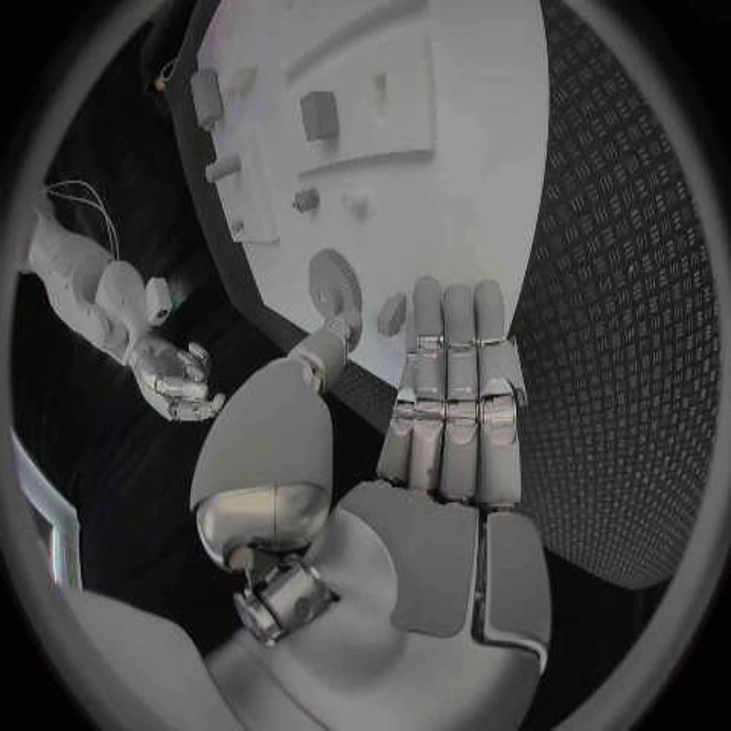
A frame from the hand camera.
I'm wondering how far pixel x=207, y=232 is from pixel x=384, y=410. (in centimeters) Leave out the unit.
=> 56.7
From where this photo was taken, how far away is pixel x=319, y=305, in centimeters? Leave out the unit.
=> 18.1
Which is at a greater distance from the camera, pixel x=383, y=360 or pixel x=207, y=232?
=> pixel x=207, y=232
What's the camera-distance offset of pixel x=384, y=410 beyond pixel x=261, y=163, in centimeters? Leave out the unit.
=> 10.4
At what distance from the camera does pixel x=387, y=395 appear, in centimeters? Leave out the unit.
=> 22.9
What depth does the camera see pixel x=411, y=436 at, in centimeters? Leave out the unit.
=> 9.5
